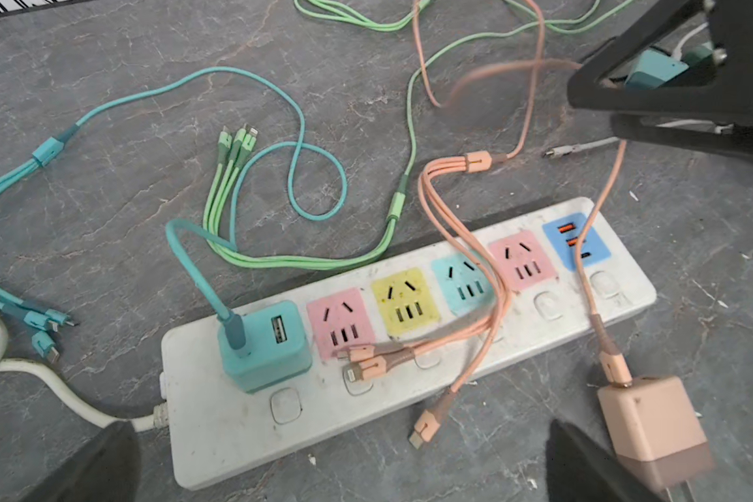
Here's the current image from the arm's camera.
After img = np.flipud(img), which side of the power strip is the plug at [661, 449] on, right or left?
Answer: right
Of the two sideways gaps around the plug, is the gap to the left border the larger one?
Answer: yes
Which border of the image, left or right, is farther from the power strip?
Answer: right
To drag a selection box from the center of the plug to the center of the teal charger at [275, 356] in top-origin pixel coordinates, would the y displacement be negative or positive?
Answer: negative
